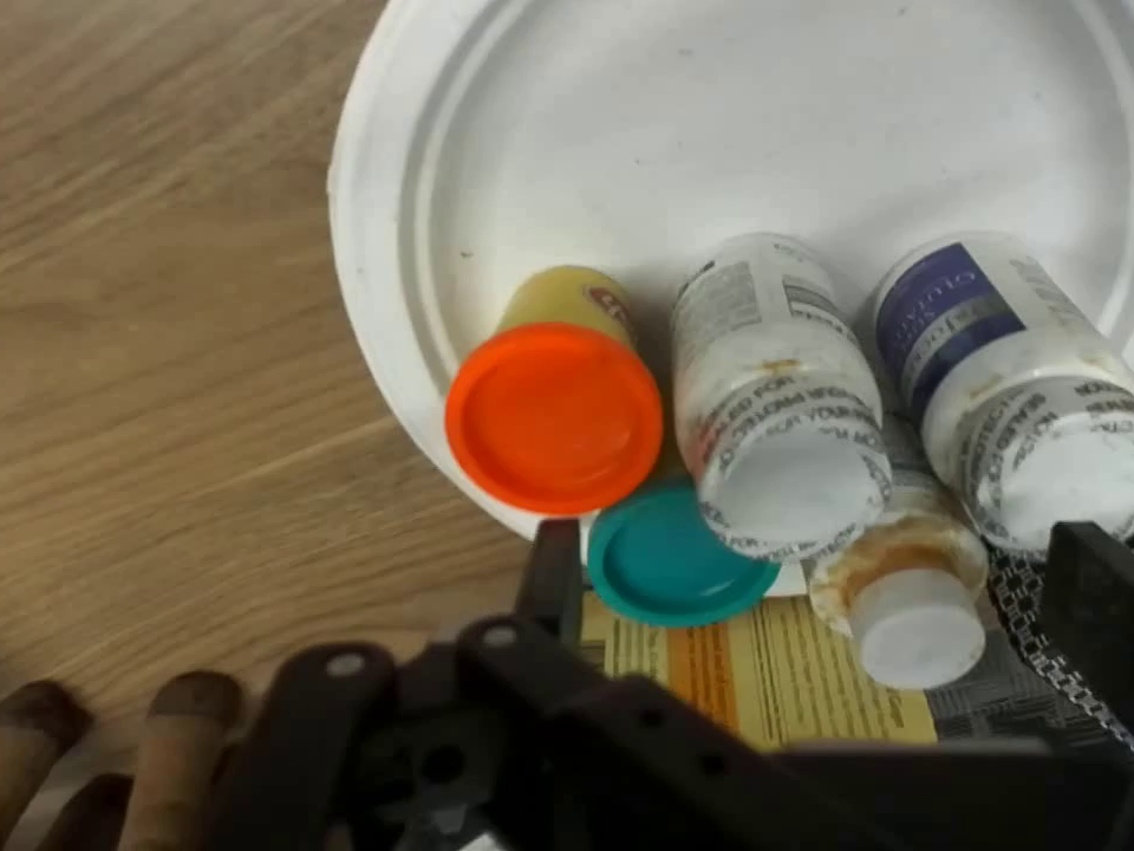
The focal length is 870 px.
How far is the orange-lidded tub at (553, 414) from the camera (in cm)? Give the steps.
Real size ≈ 4.7 cm
Edge pixels: (446, 436), (644, 364)
Apparent size = √((644 - 446)² + (436 - 364)²) = 211 px
Distance from the camera = focal length × real size / apparent size = 870 × 4.7 / 211 = 19.4 cm
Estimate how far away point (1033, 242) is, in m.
0.231
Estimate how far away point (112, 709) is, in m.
0.340
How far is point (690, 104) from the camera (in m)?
0.211
